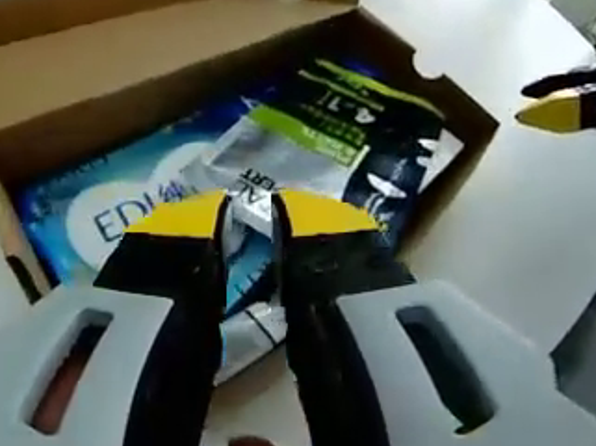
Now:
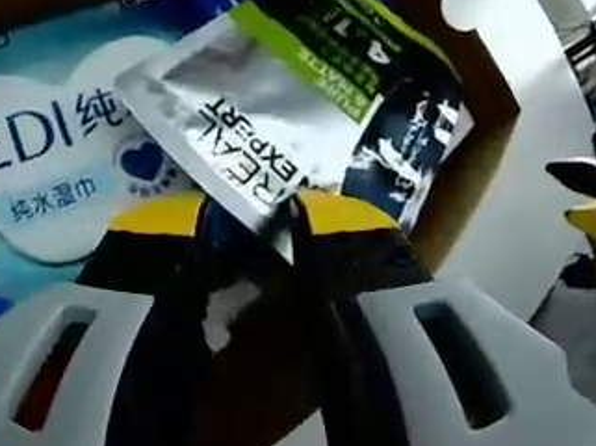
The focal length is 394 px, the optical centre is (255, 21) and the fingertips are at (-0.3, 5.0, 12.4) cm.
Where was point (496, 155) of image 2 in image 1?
[476, 162]
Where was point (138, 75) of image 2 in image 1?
[195, 165]
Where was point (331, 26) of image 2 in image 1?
[325, 106]
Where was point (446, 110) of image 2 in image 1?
[426, 142]
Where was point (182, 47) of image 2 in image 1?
[220, 143]
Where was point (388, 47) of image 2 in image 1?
[373, 109]
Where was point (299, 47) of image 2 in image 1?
[301, 126]
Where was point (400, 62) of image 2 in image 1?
[382, 118]
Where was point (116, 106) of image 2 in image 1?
[184, 188]
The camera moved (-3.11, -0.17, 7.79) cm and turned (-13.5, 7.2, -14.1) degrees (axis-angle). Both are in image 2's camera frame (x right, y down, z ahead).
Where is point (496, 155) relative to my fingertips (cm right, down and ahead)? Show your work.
Same point in image 1: (476, 162)
Lens distortion: too large to triangulate
Depth by eye ~ 16.3 cm
Right of the camera ~ 12.1 cm
Down from the camera ~ 6.7 cm
Offset = (right, down, depth) - fingertips = (12.1, 6.7, 16.3) - (-0.3, 5.0, 12.4) = (12.4, 1.7, 3.9) cm
Would the fingertips close on that exact spot? no
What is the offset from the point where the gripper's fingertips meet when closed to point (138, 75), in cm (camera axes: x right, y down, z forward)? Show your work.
Same point in image 1: (195, 165)
Lens distortion: too large to triangulate
Depth by eye ~ 13.3 cm
Right of the camera ~ -4.1 cm
Down from the camera ~ 1.9 cm
Offset = (right, down, depth) - fingertips = (-4.1, 1.9, 13.3) - (-0.3, 5.0, 12.4) = (-3.8, -3.1, 0.9) cm
Would the fingertips close on that exact spot? no
